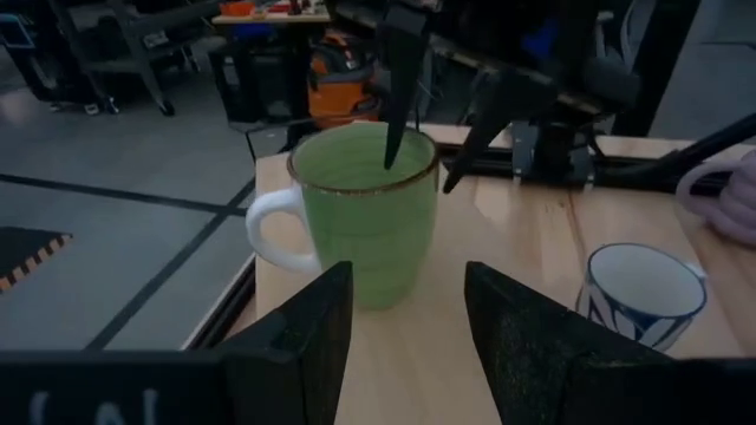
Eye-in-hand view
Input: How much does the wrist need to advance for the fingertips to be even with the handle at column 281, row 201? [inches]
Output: 4.4 in
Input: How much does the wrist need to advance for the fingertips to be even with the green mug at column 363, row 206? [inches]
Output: 3.4 in
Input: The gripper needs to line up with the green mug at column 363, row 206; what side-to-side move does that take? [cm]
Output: left 1.9 cm
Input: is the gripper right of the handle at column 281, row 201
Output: yes
